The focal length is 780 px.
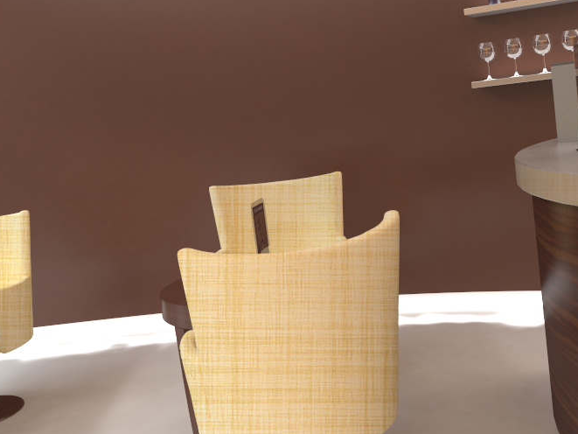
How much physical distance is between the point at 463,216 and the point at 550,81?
978 millimetres

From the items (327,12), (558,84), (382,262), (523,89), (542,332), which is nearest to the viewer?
(382,262)

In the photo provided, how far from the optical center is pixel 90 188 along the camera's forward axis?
5.33m

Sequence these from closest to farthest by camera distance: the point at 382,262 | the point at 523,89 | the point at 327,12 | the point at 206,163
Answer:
the point at 382,262
the point at 523,89
the point at 327,12
the point at 206,163

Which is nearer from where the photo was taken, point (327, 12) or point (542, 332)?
point (542, 332)

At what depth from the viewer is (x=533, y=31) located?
445 centimetres

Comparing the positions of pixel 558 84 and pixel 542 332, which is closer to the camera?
pixel 558 84

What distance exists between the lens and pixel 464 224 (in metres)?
4.84

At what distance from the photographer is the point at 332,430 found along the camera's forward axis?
2.32m

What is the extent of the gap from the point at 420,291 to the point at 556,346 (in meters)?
2.32

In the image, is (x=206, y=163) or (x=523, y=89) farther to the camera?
(x=206, y=163)

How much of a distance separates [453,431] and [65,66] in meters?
3.52

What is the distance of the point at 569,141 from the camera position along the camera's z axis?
3.25 meters

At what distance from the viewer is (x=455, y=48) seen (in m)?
4.66

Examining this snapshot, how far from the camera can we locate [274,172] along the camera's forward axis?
5147mm

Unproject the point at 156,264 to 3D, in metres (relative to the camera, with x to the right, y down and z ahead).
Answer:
(-0.91, 0.32, 5.37)

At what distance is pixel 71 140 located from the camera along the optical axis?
530cm

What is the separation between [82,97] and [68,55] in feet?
0.96

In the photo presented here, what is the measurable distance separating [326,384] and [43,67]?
12.3ft

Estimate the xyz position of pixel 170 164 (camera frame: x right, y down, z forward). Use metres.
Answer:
(-0.80, -0.35, 5.26)

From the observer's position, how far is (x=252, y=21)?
16.5 ft

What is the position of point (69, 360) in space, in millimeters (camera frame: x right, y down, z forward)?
(-1358, 888, 4939)

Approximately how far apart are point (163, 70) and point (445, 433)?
309cm
